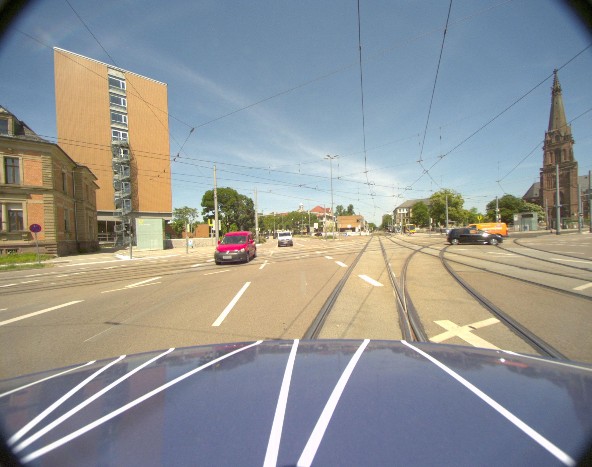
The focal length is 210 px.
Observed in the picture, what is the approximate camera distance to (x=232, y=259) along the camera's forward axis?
35.1ft

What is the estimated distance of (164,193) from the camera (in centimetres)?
4871

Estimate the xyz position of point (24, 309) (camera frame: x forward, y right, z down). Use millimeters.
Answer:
(5194, -6820, 1850)

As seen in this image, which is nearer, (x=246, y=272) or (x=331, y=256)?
(x=246, y=272)

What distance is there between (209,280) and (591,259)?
15.7 m

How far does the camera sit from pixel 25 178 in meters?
19.0

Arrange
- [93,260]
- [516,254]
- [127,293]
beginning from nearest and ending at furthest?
[127,293]
[516,254]
[93,260]

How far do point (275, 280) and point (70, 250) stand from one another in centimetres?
2955

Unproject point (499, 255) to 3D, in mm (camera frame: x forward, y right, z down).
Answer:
(11061, 10774, 1030)

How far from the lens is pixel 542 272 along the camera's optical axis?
6844 mm

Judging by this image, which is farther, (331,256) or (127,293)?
(331,256)

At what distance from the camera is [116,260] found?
17933 mm

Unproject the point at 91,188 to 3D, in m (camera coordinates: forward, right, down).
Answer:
(29.97, -29.71, -6.80)

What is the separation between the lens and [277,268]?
9.57 meters

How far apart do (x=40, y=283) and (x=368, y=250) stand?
17889 millimetres

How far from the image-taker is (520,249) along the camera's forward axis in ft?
42.1

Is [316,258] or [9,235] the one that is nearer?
[316,258]

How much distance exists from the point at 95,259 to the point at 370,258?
76.0 ft

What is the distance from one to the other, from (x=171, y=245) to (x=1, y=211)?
49.8 feet

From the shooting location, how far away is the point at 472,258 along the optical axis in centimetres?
1052

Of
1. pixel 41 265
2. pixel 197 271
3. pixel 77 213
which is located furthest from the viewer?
pixel 77 213

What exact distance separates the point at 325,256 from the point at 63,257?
2623cm

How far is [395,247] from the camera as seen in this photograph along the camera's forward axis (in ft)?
57.0
